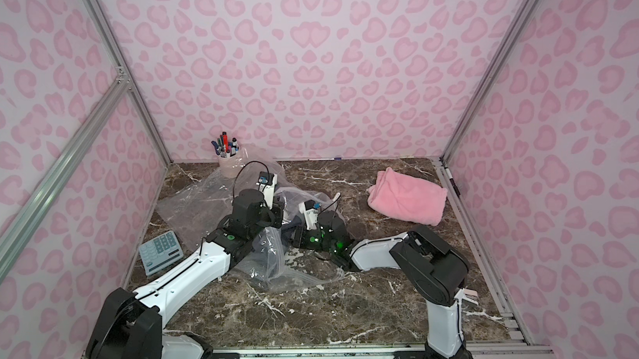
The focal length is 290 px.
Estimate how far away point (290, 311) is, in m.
0.846
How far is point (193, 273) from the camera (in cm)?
51.5
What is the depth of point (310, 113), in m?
1.105
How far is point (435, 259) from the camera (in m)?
0.549
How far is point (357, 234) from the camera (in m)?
1.010
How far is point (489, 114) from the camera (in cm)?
100.8
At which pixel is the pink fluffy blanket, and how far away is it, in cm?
(400, 196), 106.2 cm
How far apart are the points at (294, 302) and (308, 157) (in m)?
0.619
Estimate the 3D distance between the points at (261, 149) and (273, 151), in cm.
5.7
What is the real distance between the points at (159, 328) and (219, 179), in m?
0.694
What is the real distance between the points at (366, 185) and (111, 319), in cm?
93.3
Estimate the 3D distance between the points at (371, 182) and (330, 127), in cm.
27.3
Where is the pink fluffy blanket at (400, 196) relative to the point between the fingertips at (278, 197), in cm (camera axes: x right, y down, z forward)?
43.4, 0.6, 22.1
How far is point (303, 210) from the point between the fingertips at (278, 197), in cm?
9.2
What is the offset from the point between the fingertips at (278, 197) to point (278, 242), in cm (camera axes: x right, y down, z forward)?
0.1, 12.0, -4.5
